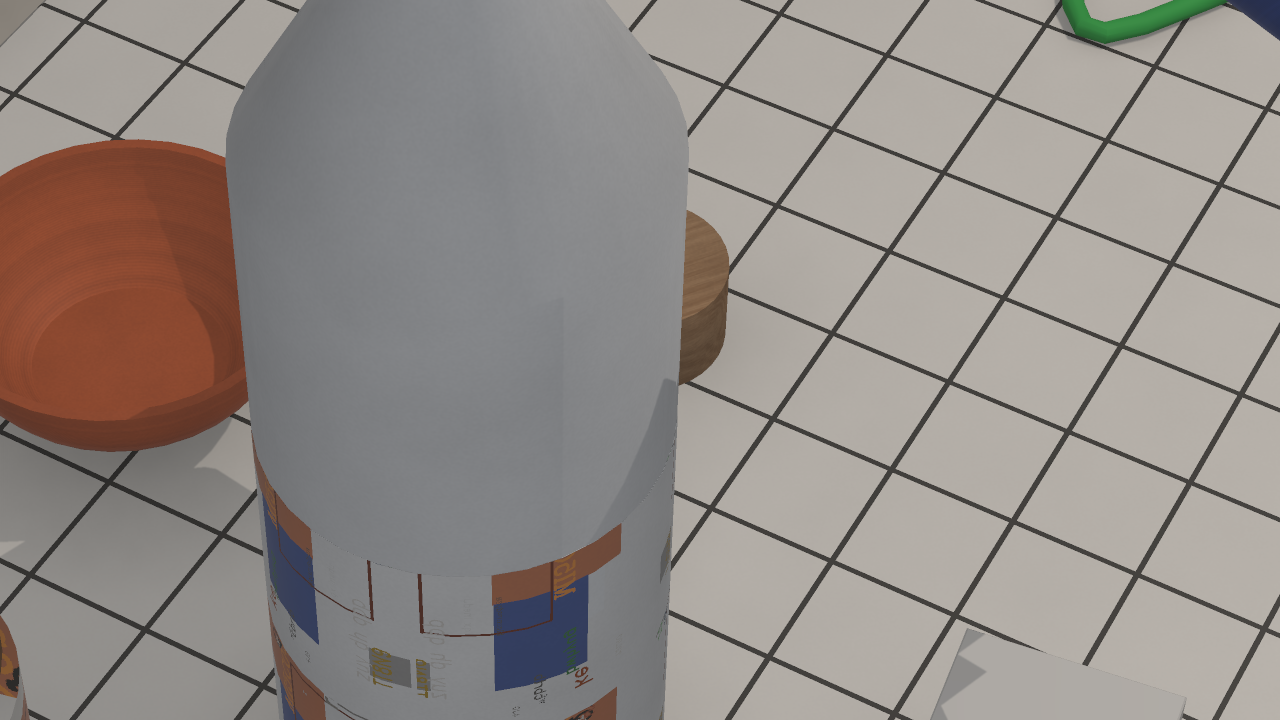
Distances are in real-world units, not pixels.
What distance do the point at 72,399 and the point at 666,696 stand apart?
0.181m

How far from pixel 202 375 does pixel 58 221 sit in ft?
0.195

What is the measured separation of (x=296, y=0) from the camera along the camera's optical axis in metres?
1.024

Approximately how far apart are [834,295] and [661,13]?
12.1cm

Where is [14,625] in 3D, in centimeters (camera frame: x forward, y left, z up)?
(87.2, 15.7, -6.7)

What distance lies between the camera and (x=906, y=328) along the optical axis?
944mm

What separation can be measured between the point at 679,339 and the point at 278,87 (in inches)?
4.08

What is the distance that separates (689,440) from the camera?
916 mm

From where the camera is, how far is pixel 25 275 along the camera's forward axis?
0.932 metres

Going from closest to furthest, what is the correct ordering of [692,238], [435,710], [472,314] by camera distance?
[472,314]
[435,710]
[692,238]

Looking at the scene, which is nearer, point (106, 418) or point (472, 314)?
point (472, 314)

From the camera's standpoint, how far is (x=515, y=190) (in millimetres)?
625

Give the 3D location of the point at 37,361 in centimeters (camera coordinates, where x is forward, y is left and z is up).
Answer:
(92.4, 16.0, 0.0)

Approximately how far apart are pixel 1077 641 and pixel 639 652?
0.173m

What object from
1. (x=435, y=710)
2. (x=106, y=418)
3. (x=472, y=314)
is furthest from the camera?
(x=106, y=418)

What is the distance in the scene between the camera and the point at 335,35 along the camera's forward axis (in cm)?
62.4

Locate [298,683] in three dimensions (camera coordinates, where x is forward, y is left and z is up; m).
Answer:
(0.748, 0.074, -0.070)

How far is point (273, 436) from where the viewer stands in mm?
688

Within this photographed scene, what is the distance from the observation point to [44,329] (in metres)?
0.931

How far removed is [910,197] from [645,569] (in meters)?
0.279

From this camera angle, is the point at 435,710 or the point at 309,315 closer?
the point at 309,315

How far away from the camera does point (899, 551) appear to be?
35.17 inches
